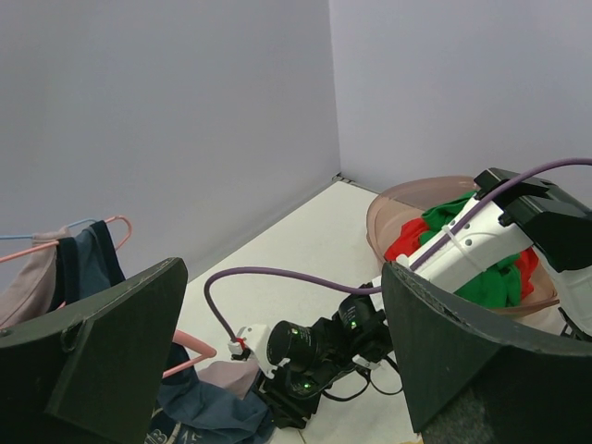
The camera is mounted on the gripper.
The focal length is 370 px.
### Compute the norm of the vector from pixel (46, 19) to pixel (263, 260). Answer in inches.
About 24.9in.

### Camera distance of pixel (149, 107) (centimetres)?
I'd estimate 71.6cm.

